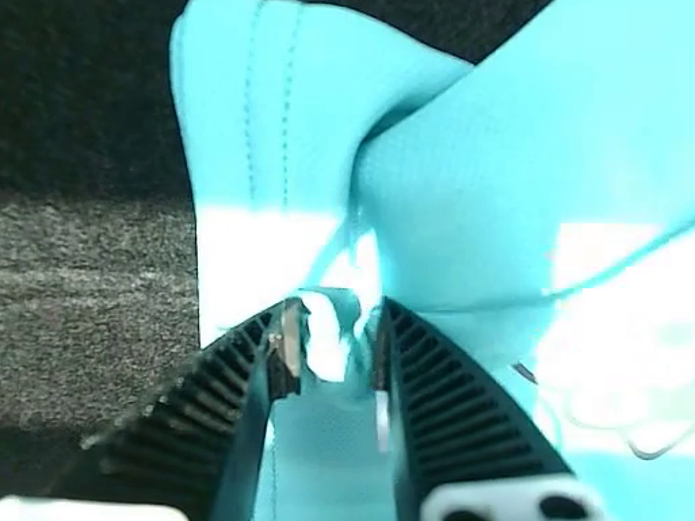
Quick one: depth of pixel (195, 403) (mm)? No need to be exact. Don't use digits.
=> One hundred millimetres.
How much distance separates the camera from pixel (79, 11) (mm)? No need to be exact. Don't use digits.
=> One hundred fifteen millimetres.
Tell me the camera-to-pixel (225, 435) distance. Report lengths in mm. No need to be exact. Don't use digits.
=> Ninety-four millimetres.
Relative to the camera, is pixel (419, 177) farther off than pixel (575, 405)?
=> No.
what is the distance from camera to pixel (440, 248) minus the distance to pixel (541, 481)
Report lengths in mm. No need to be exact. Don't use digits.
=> Forty-five millimetres.
